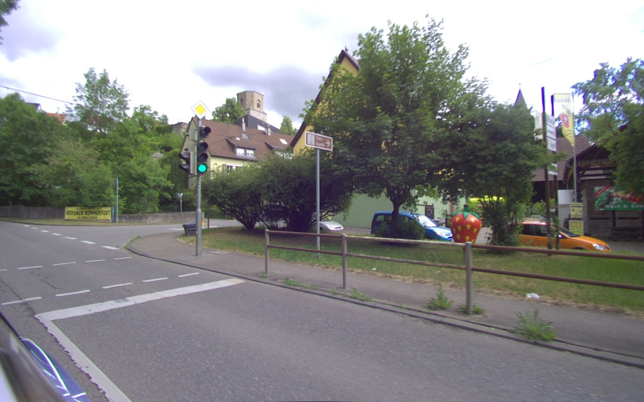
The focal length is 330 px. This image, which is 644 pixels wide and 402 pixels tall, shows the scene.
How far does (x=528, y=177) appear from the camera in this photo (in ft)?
28.7

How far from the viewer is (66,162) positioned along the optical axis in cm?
2853

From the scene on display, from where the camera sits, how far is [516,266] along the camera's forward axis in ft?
24.1

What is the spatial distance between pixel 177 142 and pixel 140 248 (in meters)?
55.5

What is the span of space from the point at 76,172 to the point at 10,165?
15.5m

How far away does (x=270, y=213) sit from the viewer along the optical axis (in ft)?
56.4

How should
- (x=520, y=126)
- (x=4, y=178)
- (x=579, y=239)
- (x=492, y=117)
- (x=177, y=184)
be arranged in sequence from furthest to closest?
(x=177, y=184)
(x=4, y=178)
(x=579, y=239)
(x=492, y=117)
(x=520, y=126)

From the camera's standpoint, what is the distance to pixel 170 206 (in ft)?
149

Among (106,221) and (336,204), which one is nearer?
(336,204)

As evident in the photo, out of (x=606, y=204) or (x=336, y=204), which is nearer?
(x=336, y=204)

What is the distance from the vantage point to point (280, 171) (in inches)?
534

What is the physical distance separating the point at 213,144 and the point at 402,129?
3916 centimetres

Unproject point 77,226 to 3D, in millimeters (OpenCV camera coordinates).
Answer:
(-18402, 1974, 25733)

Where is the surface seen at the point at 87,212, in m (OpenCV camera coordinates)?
(-19.31, 1.03, 28.13)

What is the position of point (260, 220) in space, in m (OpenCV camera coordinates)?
(-2.68, 0.97, 15.93)

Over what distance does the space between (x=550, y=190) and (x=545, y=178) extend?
1.07ft

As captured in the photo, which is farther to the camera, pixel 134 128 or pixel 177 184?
pixel 177 184

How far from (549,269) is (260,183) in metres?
10.1

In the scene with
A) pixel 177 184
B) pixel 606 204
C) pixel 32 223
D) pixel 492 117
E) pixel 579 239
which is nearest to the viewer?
pixel 492 117

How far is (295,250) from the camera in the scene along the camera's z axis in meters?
10.4

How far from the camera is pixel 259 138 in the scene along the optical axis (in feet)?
177

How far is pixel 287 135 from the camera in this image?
72571 mm

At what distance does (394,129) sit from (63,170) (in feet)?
96.3
